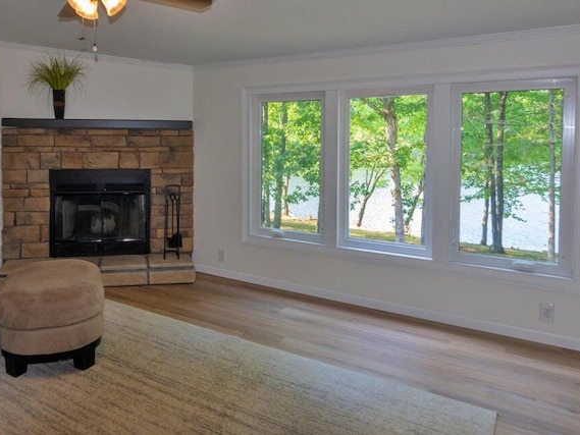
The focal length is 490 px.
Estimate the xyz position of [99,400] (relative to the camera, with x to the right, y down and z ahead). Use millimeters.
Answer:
(-996, 958, 2530)

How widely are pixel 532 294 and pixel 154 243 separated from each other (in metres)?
3.64

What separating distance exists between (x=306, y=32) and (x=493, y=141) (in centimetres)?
162

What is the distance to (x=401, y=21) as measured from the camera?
3.30 meters

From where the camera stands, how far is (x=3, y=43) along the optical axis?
442 cm

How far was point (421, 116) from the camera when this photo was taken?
3.98 metres

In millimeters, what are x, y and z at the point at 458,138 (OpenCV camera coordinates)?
(1306, -617, 3788)

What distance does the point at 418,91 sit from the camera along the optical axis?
3948 millimetres

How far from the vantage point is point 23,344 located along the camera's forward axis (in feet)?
8.81

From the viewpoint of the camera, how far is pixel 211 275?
5199 millimetres

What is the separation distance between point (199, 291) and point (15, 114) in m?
2.46

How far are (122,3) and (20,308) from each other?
67.1 inches

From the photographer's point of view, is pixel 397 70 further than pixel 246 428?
Yes

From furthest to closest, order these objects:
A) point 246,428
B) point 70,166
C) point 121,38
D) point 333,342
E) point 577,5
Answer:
point 70,166, point 121,38, point 333,342, point 577,5, point 246,428

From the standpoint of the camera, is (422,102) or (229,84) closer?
(422,102)

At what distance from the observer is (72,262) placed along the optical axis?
335 centimetres

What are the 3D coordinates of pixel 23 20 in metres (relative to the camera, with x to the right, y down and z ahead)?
(-1.99, -1.47, 3.62)

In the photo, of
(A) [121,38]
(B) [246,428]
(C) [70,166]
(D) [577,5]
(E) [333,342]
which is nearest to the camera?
(B) [246,428]

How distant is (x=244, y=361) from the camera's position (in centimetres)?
304

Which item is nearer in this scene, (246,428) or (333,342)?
(246,428)

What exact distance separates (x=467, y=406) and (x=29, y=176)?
14.3 feet

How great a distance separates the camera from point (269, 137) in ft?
16.0

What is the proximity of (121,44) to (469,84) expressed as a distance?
9.59 feet
